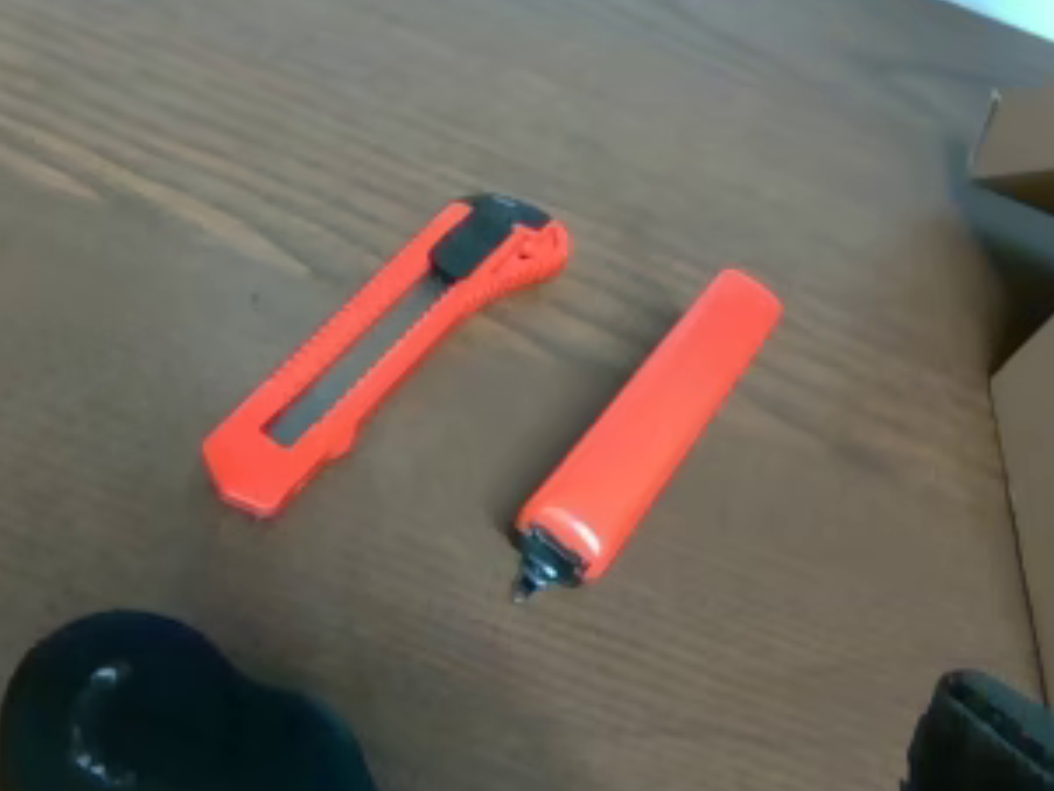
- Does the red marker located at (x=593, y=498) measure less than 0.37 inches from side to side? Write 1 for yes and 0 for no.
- 0
